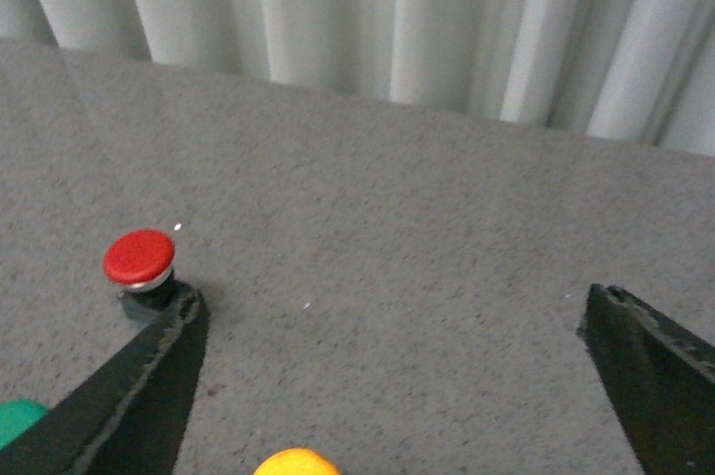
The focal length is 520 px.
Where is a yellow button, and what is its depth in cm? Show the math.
Position in the image: (295, 470)
Edges: (256, 470), (338, 470)
Span in the image = 338 - 256 = 82 px
Physical span: about 3.2 cm
Distance = focal length * physical span / span in the image = 520 * 3.2 / 82 = 20.3 cm
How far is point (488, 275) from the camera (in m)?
0.364
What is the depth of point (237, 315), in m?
0.343
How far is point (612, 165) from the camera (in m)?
0.453
